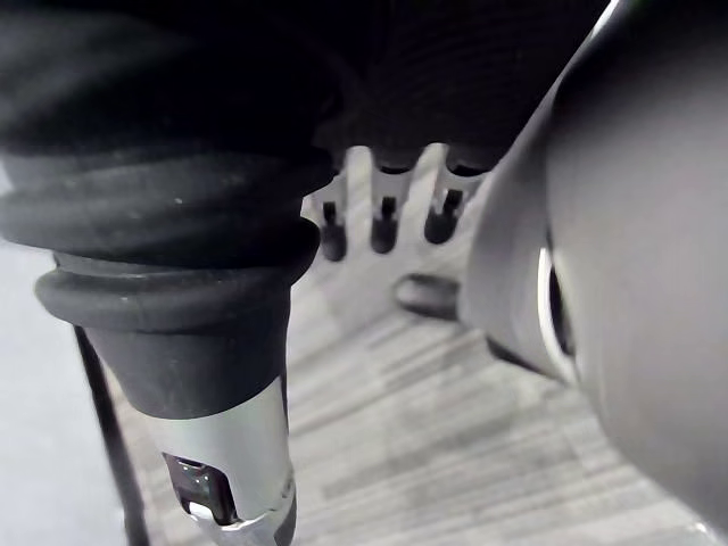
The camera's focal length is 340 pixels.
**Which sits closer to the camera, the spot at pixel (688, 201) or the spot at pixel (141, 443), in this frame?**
The spot at pixel (688, 201).

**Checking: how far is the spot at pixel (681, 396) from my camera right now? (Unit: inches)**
Approx. 3.7 in.

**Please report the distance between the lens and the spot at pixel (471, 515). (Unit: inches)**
Approx. 21.2 in.

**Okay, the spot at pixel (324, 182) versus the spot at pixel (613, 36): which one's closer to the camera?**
The spot at pixel (324, 182).

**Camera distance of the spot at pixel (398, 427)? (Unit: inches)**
Approx. 23.8 in.

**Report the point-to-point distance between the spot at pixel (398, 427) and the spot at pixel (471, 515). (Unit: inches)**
Approx. 6.6 in.

